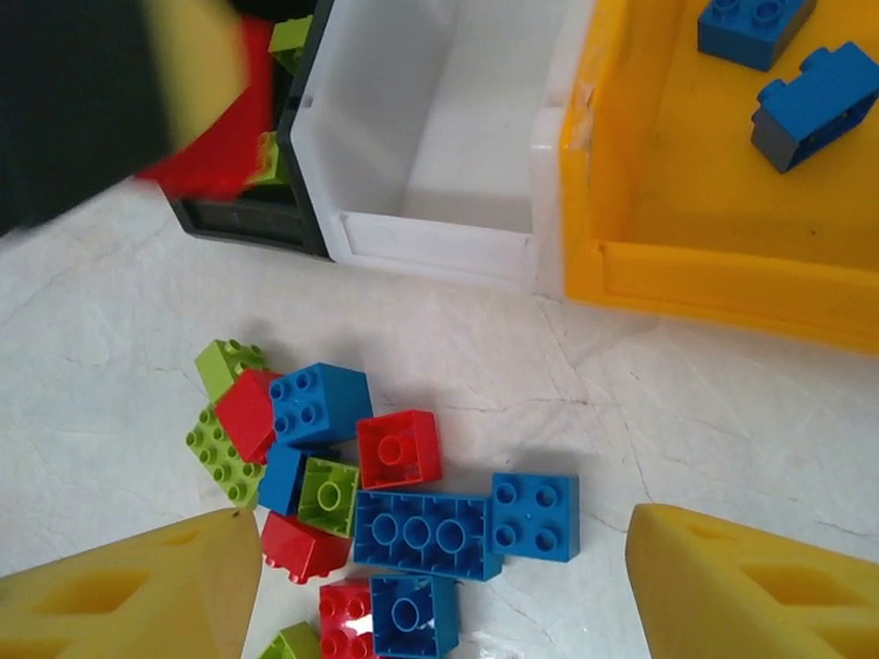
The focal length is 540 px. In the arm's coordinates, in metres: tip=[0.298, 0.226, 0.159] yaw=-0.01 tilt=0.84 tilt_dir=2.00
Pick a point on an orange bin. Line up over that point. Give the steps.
Orange bin: at (681, 220)
Where the gripper would land: (598, 505)
Error right in the picture ≈ 0.046 m
Error up in the picture ≈ 0.112 m
Picture right, in the arm's axes = (cos(yaw), sin(yaw)) = (cos(-0.01), sin(-0.01)) = (1.000, -0.010)
Picture up, in the arm's axes = (-sin(yaw), cos(yaw)) = (0.010, 1.000)
Move = error right × picture right + error up × picture up = 0.046 × (1.000, -0.010) + 0.112 × (0.010, 1.000) = (0.047, 0.112) m
Target = tip + move = (0.298, 0.226) + (0.047, 0.112) = (0.345, 0.338) m
Length of the move = √(0.047² + 0.112²) = 0.121 m
Already lined up (within 0.02 m)? 0.121 ≥ 0.02, so no
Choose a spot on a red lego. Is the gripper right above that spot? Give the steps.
Red lego: at (398, 442)
Where the gripper would land: (598, 505)
Error right in the picture ≈ -0.082 m
Error up in the picture ≈ 0.027 m
Picture right, in the arm's axes = (cos(yaw), sin(yaw)) = (cos(-0.01), sin(-0.01)) = (1.000, -0.010)
Picture up, in the arm's axes = (-sin(yaw), cos(yaw)) = (0.010, 1.000)
Move = error right × picture right + error up × picture up = -0.082 × (1.000, -0.010) + 0.027 × (0.010, 1.000) = (-0.082, 0.028) m
Target = tip + move = (0.298, 0.226) + (-0.082, 0.028) = (0.216, 0.254) m
Length of the move = √((-0.082)² + 0.028²) = 0.087 m
Lined up (within 0.02 m)? 0.087 ≥ 0.02, so no
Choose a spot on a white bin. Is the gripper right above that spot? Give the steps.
White bin: at (429, 124)
Where the gripper would land: (598, 505)
Error right in the picture ≈ -0.070 m
Error up in the picture ≈ 0.199 m
Picture right, in the arm's axes = (cos(yaw), sin(yaw)) = (cos(-0.01), sin(-0.01)) = (1.000, -0.010)
Picture up, in the arm's axes = (-sin(yaw), cos(yaw)) = (0.010, 1.000)
Move = error right × picture right + error up × picture up = -0.070 × (1.000, -0.010) + 0.199 × (0.010, 1.000) = (-0.068, 0.200) m
Target = tip + move = (0.298, 0.226) + (-0.068, 0.200) = (0.230, 0.426) m
Length of the move = √((-0.068)² + 0.200²) = 0.211 m
Lined up (within 0.02 m)? 0.211 ≥ 0.02, so no
